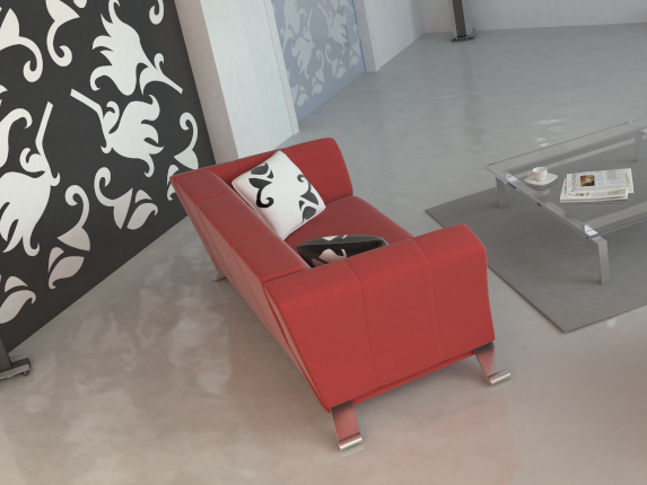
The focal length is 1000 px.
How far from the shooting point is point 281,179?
5.21 m

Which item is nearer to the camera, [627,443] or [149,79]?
[627,443]

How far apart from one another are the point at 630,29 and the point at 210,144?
13.4 feet

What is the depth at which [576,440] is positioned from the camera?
152 inches

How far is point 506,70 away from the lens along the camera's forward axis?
325 inches

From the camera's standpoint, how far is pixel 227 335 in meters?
5.16

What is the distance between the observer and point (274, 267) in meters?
4.05

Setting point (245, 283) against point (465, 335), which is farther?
point (245, 283)

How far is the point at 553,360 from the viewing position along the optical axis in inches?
172

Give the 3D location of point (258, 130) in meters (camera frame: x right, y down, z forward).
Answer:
(-0.46, -0.79, 7.02)

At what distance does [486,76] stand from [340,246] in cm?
442

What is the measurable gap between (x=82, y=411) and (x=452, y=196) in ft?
8.45

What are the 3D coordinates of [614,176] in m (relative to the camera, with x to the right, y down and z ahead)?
(1.53, -0.35, 5.18)

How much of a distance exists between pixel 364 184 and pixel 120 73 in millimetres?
1699

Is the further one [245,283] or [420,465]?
[245,283]

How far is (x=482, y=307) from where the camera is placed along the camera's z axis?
4.27m

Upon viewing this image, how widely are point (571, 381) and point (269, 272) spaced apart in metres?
1.36

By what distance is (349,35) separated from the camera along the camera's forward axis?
8693 mm

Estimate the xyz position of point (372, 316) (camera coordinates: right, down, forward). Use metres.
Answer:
(0.20, 0.30, 4.05)

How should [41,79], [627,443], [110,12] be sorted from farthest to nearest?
[110,12], [41,79], [627,443]

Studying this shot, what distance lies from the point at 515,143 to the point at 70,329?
3135 millimetres

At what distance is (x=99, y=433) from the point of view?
459cm

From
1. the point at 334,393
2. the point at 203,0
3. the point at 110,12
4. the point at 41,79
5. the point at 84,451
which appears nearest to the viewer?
the point at 334,393
